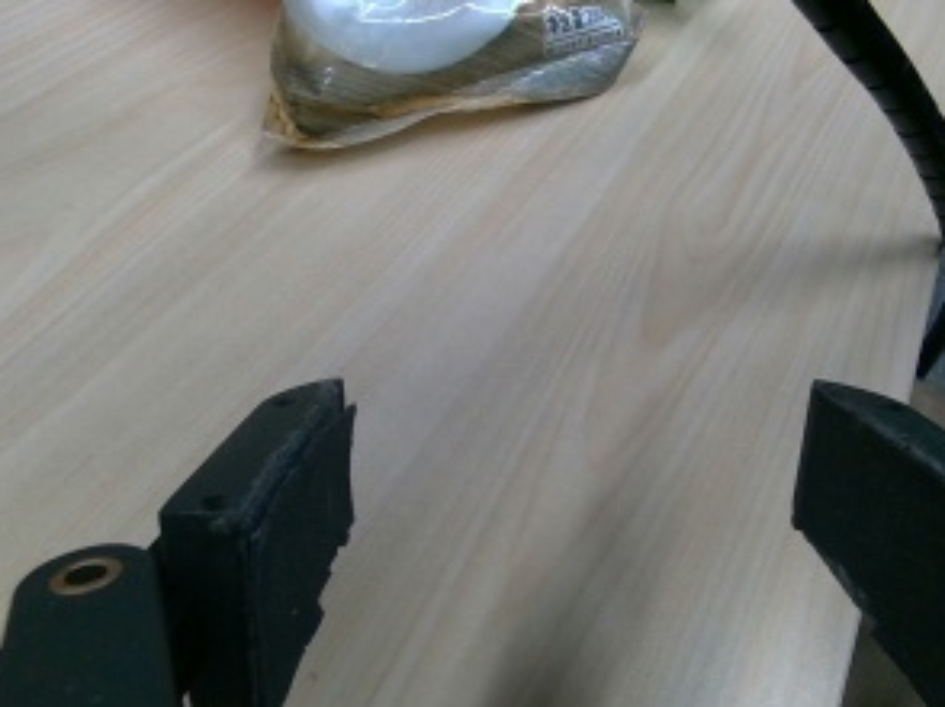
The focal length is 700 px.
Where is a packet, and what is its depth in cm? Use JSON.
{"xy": [387, 62], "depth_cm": 22.1}
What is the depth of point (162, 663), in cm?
5.5
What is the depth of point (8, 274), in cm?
19.1
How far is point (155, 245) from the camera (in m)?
0.201
